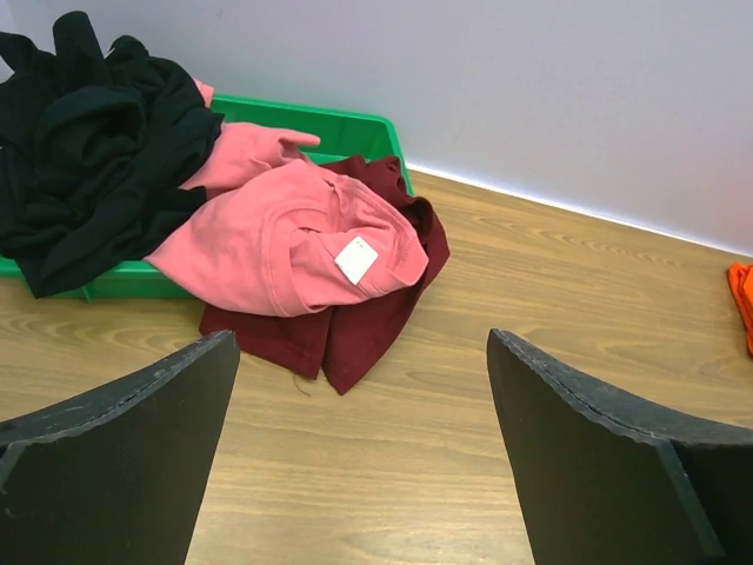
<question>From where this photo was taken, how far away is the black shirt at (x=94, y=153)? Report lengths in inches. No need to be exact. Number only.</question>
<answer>13</answer>
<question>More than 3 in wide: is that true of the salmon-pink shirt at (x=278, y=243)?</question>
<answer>Yes.</answer>
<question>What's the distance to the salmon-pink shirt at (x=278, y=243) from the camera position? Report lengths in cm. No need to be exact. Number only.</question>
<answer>38</answer>
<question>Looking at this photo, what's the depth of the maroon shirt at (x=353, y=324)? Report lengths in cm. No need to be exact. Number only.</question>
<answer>42</answer>
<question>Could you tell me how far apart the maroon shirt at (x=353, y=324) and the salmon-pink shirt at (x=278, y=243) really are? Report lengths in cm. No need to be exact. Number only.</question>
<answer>10</answer>
